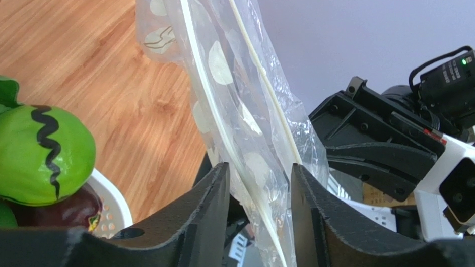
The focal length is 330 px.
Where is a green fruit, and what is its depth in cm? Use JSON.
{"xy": [36, 147], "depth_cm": 24.7}
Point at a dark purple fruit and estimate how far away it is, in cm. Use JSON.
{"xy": [76, 210], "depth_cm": 30.4}
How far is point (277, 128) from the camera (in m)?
0.17
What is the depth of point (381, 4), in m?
0.59
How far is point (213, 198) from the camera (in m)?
0.10
